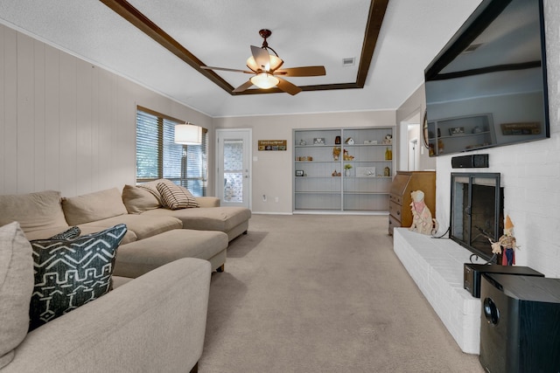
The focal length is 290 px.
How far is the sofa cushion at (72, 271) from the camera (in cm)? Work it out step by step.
Edges: (125, 224), (29, 331)
Actual span ≈ 43.7 cm
Apparent span = √((125 − 29)² + (331 − 224)²) = 144 px
Depth = focal length × actual span ÷ apparent span = 290 × 43.7 ÷ 144 = 88.0 cm
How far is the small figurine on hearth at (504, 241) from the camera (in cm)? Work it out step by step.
Edges: (505, 215), (515, 263)
Actual span ≈ 30.8 cm
Apparent span = √((515 − 505)² + (263 − 215)²) = 49 px
Depth = focal length × actual span ÷ apparent span = 290 × 30.8 ÷ 49 = 182.3 cm
